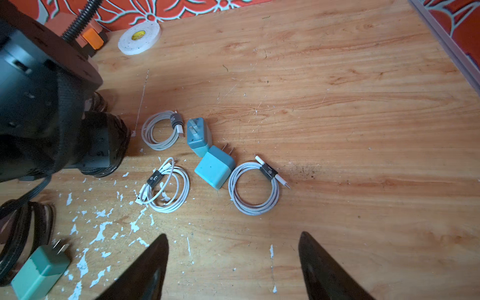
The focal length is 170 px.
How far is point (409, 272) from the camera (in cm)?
17.0
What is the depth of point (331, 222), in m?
0.20
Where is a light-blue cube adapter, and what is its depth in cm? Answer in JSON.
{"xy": [199, 134], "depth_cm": 23.6}
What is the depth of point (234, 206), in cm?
22.9
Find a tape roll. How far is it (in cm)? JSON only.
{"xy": [140, 36], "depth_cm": 46.7}
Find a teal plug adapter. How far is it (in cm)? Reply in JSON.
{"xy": [215, 167], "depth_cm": 23.0}
